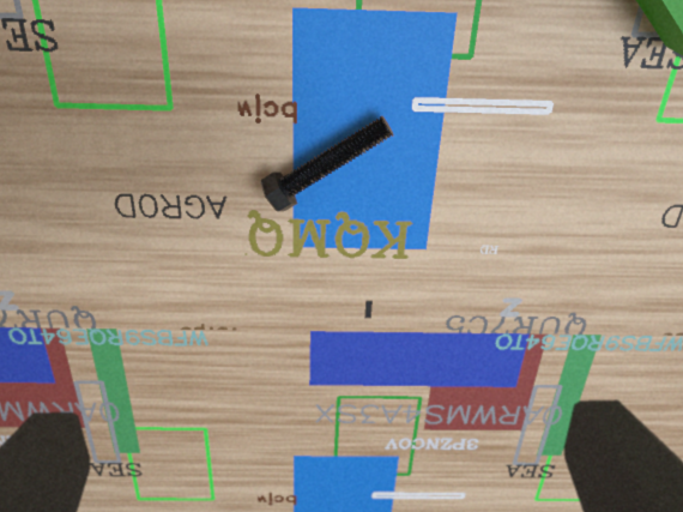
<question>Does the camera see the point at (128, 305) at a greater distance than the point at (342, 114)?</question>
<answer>yes</answer>
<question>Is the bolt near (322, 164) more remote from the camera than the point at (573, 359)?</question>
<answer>no</answer>
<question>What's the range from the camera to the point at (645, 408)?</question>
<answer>28.7 centimetres</answer>
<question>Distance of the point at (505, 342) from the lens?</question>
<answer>26.3 centimetres</answer>
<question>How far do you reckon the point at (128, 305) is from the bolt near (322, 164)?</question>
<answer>10.0 centimetres</answer>
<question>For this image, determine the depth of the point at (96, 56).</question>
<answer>19.7 centimetres</answer>
